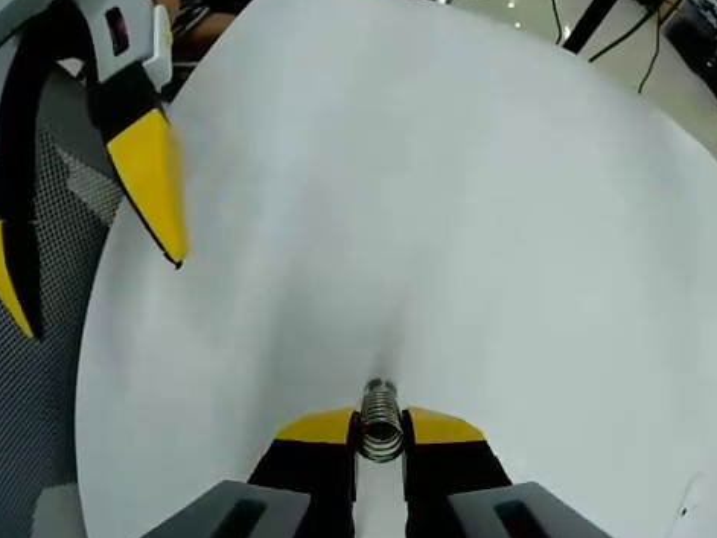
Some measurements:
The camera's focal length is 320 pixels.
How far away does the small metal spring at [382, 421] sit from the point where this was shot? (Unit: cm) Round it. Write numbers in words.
eleven centimetres
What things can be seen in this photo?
A metal spring, two yellow and black grippers, a white table, grey mesh material and some dark cables.
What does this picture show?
A gripper with yellow and black fingers holds a small metal coil spring over a white table, with another similar gripper at the upper left.
